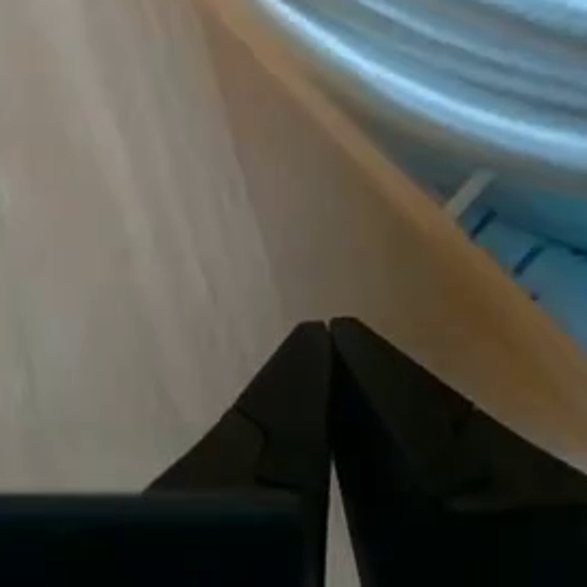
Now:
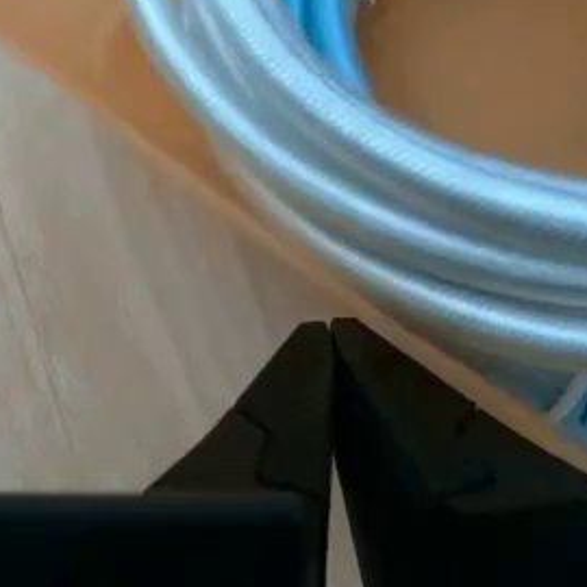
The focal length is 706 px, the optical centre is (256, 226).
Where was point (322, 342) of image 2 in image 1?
on the gripper
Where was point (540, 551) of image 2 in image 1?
on the gripper
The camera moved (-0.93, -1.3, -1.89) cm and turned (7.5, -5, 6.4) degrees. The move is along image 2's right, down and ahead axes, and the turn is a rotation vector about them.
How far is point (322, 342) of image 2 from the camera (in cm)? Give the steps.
Same point in image 1: it moves with the camera, so can't triangulate
Estimated depth ≈ 9.5 cm
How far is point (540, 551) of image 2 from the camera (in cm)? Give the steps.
Same point in image 1: it moves with the camera, so can't triangulate
Estimated depth ≈ 4.2 cm
